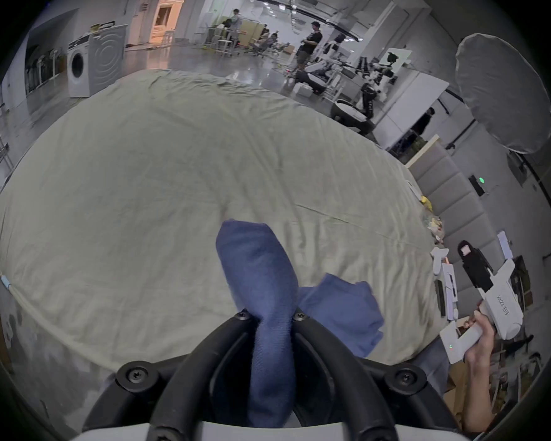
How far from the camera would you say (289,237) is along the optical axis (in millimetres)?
342

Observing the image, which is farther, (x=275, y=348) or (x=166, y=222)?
(x=166, y=222)

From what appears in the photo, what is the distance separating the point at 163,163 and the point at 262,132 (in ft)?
1.036

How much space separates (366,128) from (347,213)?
2619mm

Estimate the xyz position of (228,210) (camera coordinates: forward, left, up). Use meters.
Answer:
(0.320, 0.086, 0.019)

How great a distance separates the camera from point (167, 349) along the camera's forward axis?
0.547ft

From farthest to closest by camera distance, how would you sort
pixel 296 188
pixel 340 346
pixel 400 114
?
pixel 400 114, pixel 296 188, pixel 340 346

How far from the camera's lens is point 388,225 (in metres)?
0.534

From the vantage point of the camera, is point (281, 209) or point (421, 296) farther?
point (421, 296)

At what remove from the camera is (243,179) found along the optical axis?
37.5 centimetres

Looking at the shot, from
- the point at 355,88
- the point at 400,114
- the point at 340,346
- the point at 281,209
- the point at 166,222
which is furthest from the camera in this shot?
the point at 355,88

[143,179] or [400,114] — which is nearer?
[143,179]

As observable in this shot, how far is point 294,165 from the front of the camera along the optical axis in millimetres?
474

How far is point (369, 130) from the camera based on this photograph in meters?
2.324

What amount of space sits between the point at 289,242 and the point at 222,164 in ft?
0.739

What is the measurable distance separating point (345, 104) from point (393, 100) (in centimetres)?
132.7

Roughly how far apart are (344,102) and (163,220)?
10.118 feet

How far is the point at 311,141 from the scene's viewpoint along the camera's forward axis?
1.997 ft

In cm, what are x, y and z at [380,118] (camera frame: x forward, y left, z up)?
(276.6, -207.9, 203.6)

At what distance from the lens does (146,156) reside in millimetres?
309

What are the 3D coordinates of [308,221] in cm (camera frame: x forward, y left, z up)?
(38.6, -7.2, -0.1)

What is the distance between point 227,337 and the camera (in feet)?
0.226

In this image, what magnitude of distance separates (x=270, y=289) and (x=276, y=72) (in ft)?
16.094
